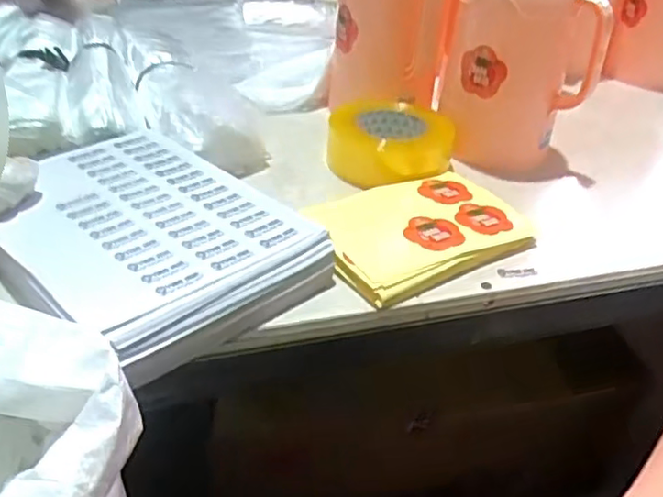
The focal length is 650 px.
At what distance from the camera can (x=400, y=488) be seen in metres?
0.838

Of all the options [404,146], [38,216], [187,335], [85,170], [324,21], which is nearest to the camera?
[187,335]

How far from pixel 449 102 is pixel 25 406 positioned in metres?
0.596

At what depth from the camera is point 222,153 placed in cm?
69.0

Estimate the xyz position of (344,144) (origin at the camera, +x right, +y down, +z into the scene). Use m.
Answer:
(0.014, -0.112, 0.697)

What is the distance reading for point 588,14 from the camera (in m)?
0.694

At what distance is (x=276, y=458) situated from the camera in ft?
2.512

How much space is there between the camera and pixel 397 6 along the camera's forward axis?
2.513 ft

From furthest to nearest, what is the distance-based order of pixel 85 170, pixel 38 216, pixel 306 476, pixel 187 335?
pixel 306 476 > pixel 85 170 > pixel 38 216 > pixel 187 335

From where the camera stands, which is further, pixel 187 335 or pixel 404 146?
pixel 404 146

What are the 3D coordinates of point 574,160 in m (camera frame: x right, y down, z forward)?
(0.301, -0.109, 0.804)

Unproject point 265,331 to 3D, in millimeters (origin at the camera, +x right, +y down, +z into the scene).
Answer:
(-51, 64, 501)

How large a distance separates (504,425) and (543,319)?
27.1 centimetres

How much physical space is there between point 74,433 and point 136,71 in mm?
615

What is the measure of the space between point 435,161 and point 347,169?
0.107 m

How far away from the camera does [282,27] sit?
3.548 ft

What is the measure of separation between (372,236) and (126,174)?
9.63 inches

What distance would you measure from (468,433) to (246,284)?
0.441 meters

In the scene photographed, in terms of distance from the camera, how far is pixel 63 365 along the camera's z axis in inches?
14.43

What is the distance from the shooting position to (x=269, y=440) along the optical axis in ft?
2.471

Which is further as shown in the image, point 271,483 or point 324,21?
point 324,21

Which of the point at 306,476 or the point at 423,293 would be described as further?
the point at 306,476

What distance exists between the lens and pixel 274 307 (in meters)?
0.507
